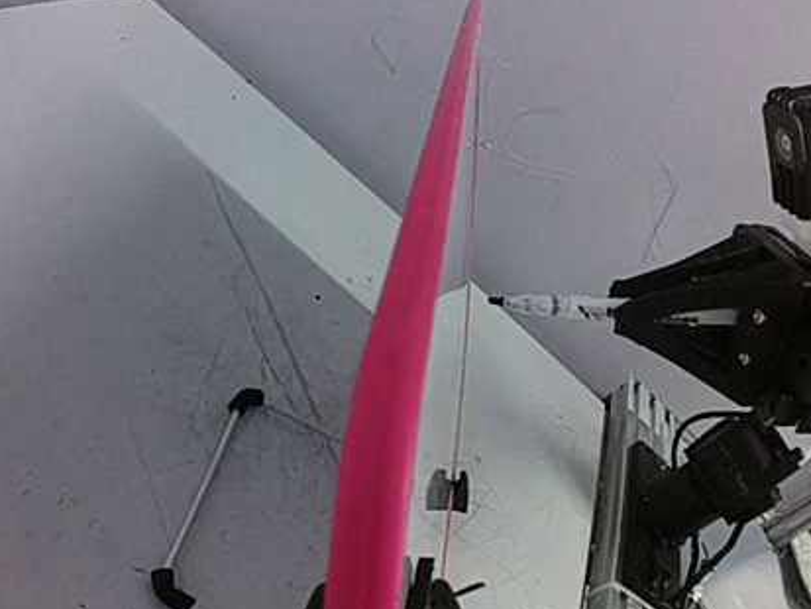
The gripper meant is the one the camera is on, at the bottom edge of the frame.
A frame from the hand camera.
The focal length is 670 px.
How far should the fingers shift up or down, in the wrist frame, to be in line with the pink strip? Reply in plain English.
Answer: To bring the jaws onto the pink strip vertically in the wrist view, the gripper should travel 4.9cm up.
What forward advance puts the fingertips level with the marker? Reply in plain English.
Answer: The fingertips would draw level with the marker after a forward move of 18.9cm.
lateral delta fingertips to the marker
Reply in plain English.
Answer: The left/right gap between the gripper fingers and the marker measures 7.9cm right.
